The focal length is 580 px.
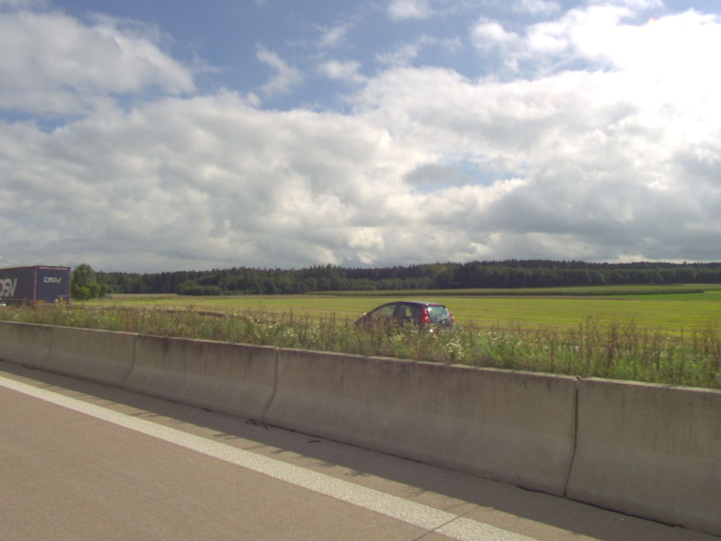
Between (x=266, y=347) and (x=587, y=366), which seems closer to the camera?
(x=587, y=366)

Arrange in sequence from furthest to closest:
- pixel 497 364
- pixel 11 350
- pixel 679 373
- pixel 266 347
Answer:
pixel 11 350
pixel 266 347
pixel 497 364
pixel 679 373

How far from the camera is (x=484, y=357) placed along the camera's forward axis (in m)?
5.16

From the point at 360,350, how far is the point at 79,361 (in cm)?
656

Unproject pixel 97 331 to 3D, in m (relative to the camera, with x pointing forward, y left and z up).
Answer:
(10.32, 4.62, -1.04)

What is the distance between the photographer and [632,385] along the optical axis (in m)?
3.96

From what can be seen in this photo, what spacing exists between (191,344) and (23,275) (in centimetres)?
4647

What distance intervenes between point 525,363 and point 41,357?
10.2 metres

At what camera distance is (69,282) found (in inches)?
1772

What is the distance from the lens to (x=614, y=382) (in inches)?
160

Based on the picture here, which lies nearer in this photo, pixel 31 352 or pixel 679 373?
pixel 679 373

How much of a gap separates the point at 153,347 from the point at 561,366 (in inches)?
242

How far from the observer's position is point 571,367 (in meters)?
4.52

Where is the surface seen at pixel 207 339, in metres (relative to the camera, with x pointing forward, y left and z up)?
(8.38, 2.19, -0.96)

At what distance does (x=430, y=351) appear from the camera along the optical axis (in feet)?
17.8

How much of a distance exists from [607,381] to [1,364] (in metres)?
12.7

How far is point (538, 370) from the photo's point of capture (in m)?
4.71

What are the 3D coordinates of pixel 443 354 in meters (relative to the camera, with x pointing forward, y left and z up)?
(5.39, -0.77, -0.76)

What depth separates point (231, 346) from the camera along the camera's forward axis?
726cm

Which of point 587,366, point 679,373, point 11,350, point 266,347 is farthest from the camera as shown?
point 11,350

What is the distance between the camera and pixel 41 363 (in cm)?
1130

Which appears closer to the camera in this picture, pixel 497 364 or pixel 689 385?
pixel 689 385

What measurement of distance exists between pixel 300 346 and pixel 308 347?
0.16 m
